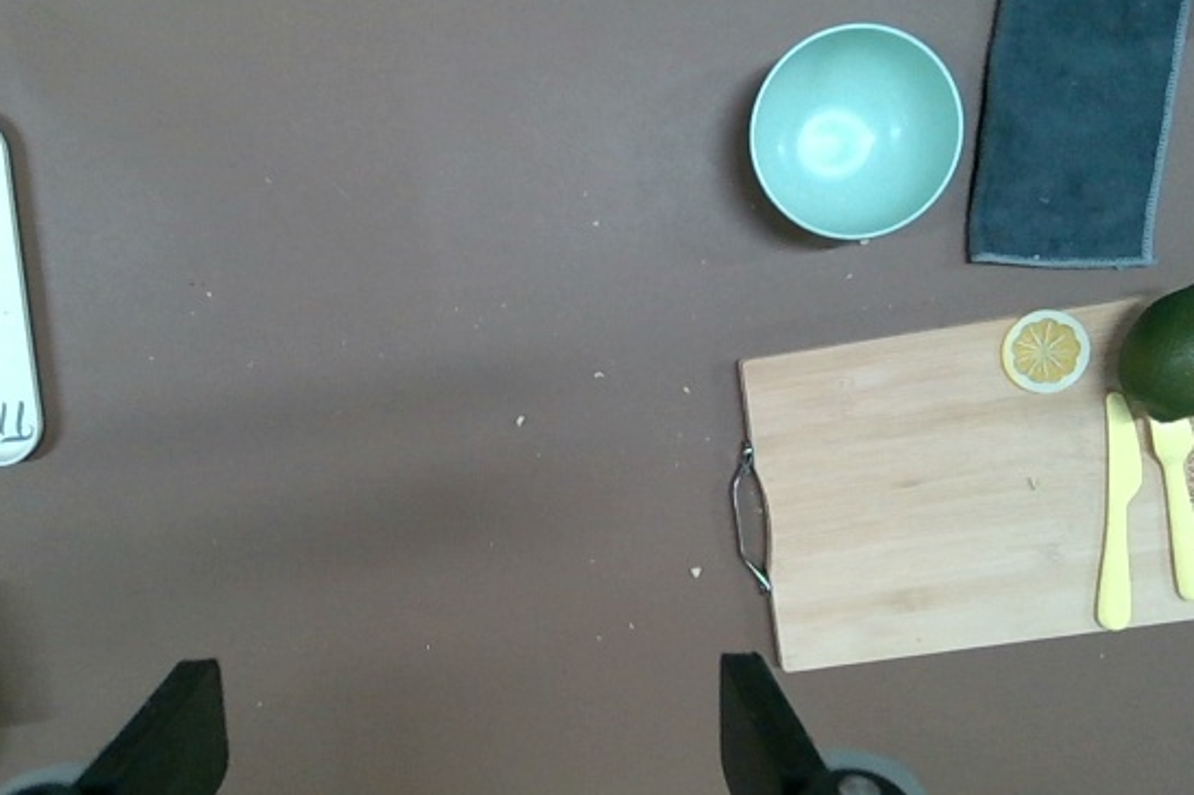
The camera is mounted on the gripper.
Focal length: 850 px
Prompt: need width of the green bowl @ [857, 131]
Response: 13.1 cm.

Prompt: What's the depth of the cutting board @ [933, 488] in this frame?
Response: 59.9 cm.

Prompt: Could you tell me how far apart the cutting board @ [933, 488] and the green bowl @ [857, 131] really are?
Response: 25.8 cm.

